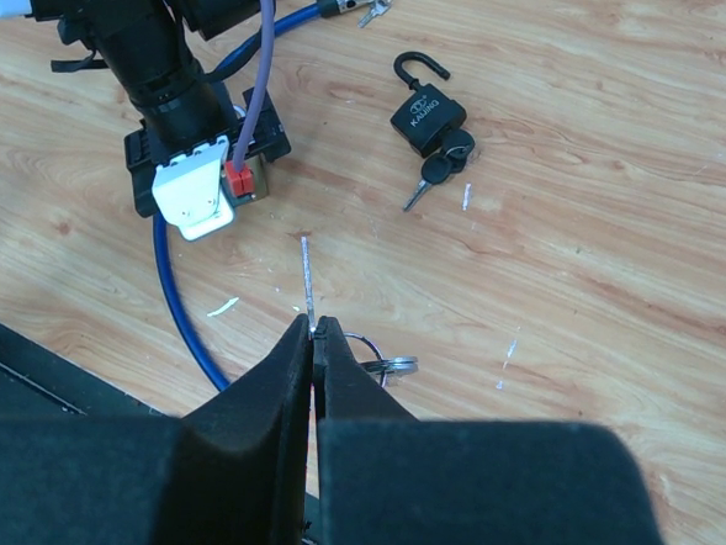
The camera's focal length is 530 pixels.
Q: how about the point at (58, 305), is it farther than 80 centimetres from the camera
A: no
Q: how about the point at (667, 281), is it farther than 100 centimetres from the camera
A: no
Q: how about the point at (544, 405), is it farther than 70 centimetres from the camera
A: no
